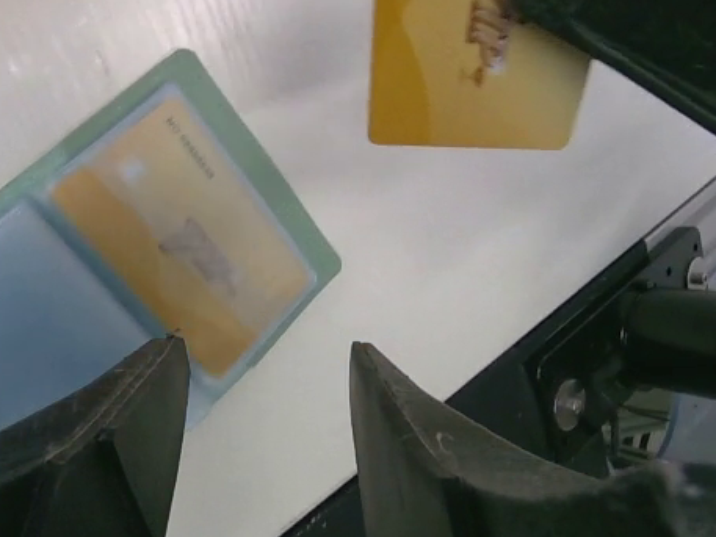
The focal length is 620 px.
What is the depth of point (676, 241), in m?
0.400
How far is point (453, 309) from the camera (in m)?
0.299
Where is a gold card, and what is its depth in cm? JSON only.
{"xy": [160, 201], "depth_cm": 20.9}
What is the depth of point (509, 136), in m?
0.156
